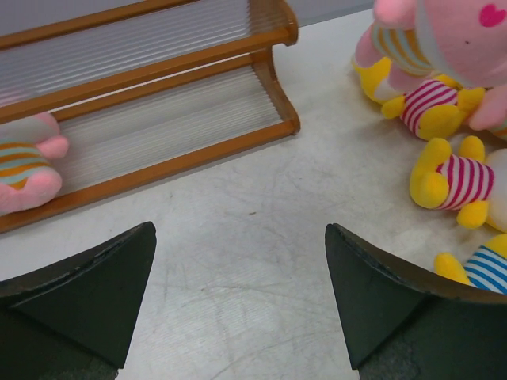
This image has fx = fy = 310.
Listing them left to right as the camera sees them, which should I name first, the pink toy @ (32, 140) or the heart? Answer: the pink toy
In a nearest-first ordering of the heart and the pink toy by distance from the camera, would placing the pink toy second be wrong or correct? Answer: correct
Suppose the pink toy and the heart trade spots. Would the pink toy then be the one farther left in the image? Answer: no
In standard image coordinates, is the x value of the pink-striped shirt @ (470, 178) less than half the image width? Answer: no
Does `assert z(the heart) <= z(the pink toy)` pass, with z the distance along the camera's optical axis? Answer: yes
